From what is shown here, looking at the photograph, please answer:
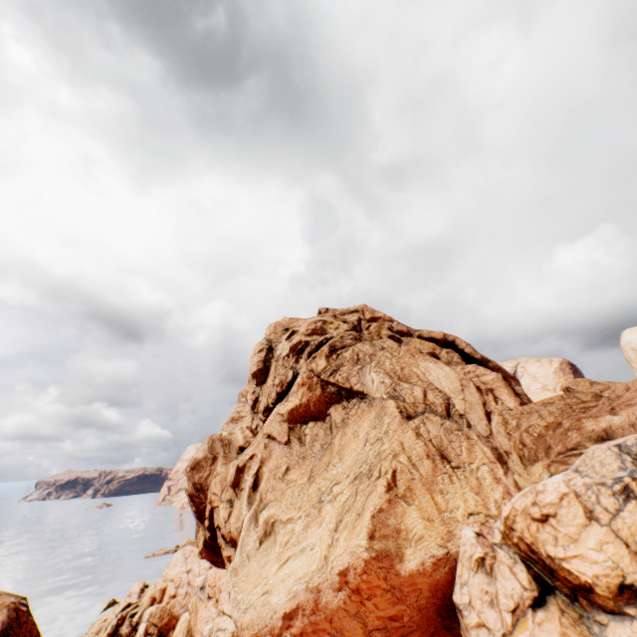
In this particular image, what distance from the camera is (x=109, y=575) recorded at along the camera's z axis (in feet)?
225

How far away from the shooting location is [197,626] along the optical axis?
31438mm

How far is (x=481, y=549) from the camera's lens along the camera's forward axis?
1489 centimetres

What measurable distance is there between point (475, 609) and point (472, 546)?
7.66 ft

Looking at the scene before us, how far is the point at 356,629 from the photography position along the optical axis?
1480cm

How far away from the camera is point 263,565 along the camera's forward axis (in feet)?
55.8

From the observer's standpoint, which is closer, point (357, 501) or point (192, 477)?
point (357, 501)

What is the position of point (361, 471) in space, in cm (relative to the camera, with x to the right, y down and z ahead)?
(263, 929, 1938)

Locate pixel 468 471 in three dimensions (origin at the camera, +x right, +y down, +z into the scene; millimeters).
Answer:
(9098, 9279, 19344)

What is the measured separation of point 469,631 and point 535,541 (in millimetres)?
4612

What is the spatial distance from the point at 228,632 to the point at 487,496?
25740 mm

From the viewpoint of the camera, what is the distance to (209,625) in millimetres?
30141

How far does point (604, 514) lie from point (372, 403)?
1367cm

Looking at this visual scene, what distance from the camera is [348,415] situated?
24.2 metres

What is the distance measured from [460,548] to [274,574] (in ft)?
31.1

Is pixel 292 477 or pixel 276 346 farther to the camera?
pixel 276 346

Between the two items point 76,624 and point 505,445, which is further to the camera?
point 76,624

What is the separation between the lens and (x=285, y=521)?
18562mm

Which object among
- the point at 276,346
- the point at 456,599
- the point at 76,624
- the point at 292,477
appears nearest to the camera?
the point at 456,599

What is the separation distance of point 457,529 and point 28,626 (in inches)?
1139

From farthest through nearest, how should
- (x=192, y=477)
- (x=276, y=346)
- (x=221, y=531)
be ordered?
(x=192, y=477)
(x=276, y=346)
(x=221, y=531)

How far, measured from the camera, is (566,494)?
556 inches

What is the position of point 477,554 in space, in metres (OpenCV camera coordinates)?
(7.36, 10.96, 14.77)
